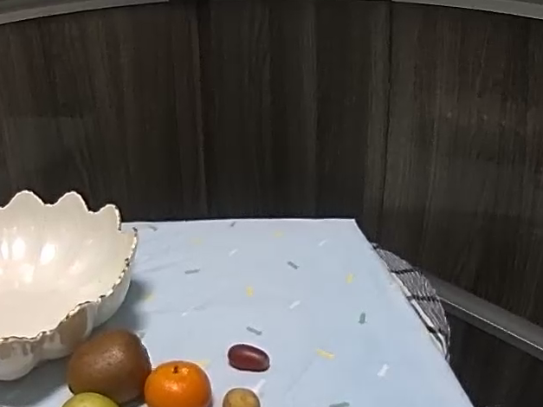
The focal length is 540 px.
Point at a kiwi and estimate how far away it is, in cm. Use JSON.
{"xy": [108, 365], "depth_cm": 36.1}
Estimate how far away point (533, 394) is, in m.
0.534
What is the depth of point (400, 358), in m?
0.410
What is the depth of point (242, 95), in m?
0.779
